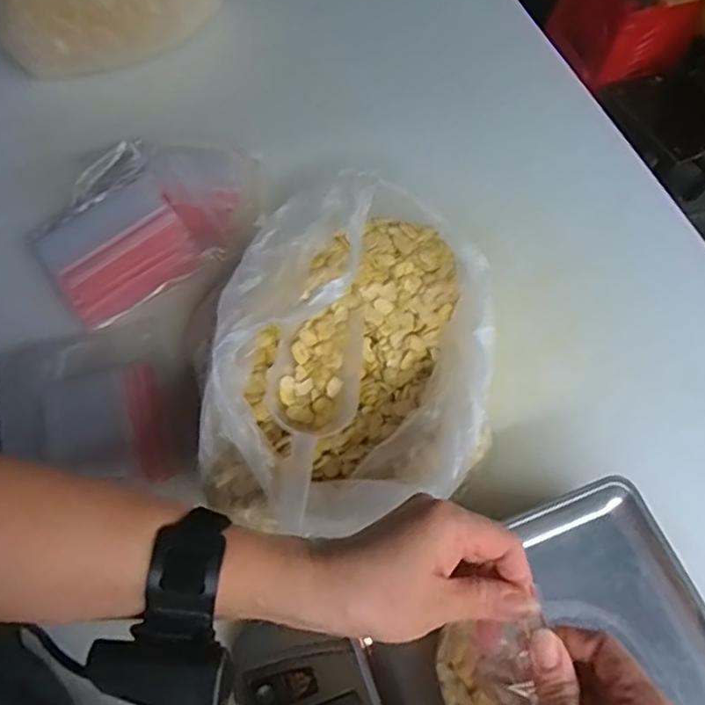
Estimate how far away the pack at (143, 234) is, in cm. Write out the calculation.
Edges: (44, 269), (254, 161)
True size ~ 26.6 cm
Apparent size = sqrt((254 - 44)**2 + (269 - 161)**2) = 236 px
Focal length ~ 620 px
Distance from the camera = focal length * true size / apparent size = 620 * 26.6 / 236 = 69.9 cm
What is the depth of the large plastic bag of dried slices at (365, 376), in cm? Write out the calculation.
Edges: (346, 171), (346, 534)
True size ~ 31.7 cm
Apparent size = 534 - 171 = 363 px
Distance from the camera = focal length * true size / apparent size = 620 * 31.7 / 363 = 54.1 cm
